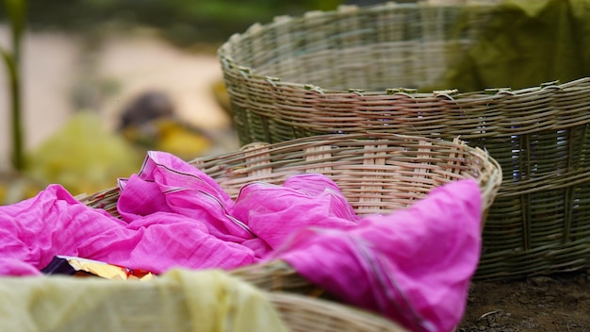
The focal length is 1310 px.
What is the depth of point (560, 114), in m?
1.35
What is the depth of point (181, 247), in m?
1.22
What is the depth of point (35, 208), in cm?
124.4
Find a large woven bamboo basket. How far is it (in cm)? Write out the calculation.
Pixel: (354, 175)
Opposite edges: (83, 201), (496, 161)
Size in pixels = sqrt((496 - 83)^2 + (201 - 161)^2) = 415 px
Actual size ≈ 42.0 cm
Depth = focal length * actual size / size in pixels = 1310 * 42.0 / 415 = 132.6 cm
